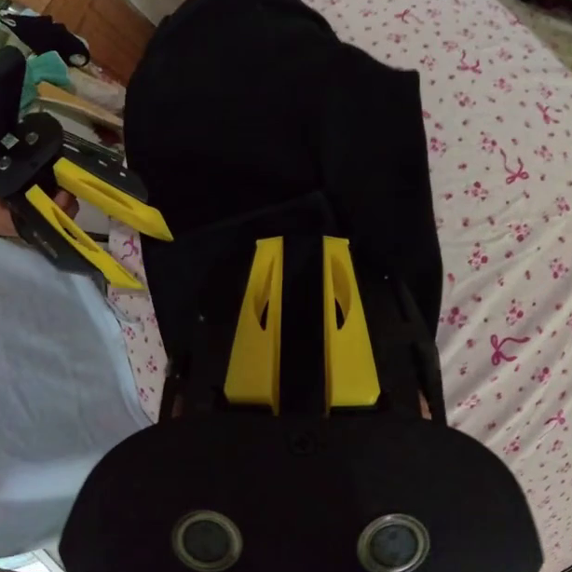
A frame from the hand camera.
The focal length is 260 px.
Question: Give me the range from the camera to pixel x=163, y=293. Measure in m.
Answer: Maybe 0.225 m.

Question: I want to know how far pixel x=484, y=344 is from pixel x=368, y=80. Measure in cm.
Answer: Roughly 21.6 cm.

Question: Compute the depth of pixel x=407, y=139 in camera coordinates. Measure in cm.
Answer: Close to 14.9 cm.

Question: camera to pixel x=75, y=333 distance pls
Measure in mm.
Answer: Depth: 260 mm.

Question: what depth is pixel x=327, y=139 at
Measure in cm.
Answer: 16.9 cm from the camera.

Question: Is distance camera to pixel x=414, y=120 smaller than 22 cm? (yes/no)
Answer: Yes.

